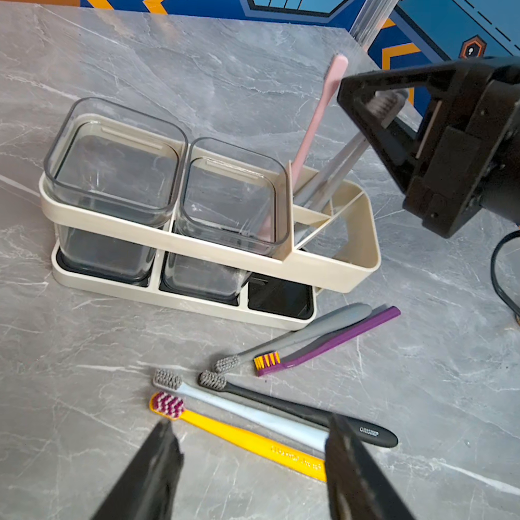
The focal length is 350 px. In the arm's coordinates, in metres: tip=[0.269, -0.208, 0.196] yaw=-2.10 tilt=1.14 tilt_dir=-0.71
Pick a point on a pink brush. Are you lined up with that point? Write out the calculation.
Pink brush: at (332, 77)
Going straight down, the gripper lands at: (151, 483)
Error right in the image: about 0.054 m
Error up in the image: about 0.199 m
Image right, in the arm's axes = (cos(yaw), sin(yaw)) = (cos(-2.10), sin(-2.10)) = (-0.505, -0.863)
Image up, in the arm's axes = (-sin(yaw), cos(yaw)) = (0.863, -0.505)
Move = error right * image right + error up * image up = 0.054 * (-0.505, -0.863) + 0.199 * (0.863, -0.505) = (0.144, -0.147) m
Target = tip + move = (0.269, -0.208) + (0.144, -0.147) = (0.413, -0.355) m
Length of the move = sqrt(0.144^2 + (-0.147)^2) = 0.206 m
Lined up (within 0.02 m)? 0.206 >= 0.02, so no
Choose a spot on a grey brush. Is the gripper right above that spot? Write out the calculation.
Grey brush: at (349, 314)
Going straight down, the gripper lands at: (151, 483)
Error right in the image: about 0.172 m
Error up in the image: about 0.138 m
Image right, in the arm's axes = (cos(yaw), sin(yaw)) = (cos(-2.10), sin(-2.10)) = (-0.505, -0.863)
Image up, in the arm's axes = (-sin(yaw), cos(yaw)) = (0.863, -0.505)
Move = error right * image right + error up * image up = 0.172 * (-0.505, -0.863) + 0.138 * (0.863, -0.505) = (0.032, -0.218) m
Target = tip + move = (0.269, -0.208) + (0.032, -0.218) = (0.301, -0.426) m
Length of the move = sqrt(0.032^2 + (-0.218)^2) = 0.220 m
Lined up (within 0.02 m)? 0.220 >= 0.02, so no
